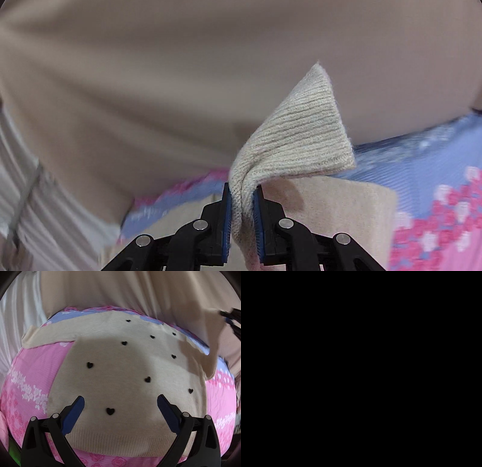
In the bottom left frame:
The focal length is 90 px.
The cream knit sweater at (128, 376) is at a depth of 0.240 metres.
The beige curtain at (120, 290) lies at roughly 0.351 metres from the camera.
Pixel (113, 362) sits 0.255 metres from the camera.
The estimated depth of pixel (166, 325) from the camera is 0.378 metres.
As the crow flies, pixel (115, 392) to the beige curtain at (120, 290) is 0.480 metres.
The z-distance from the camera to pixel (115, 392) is 0.215 metres.
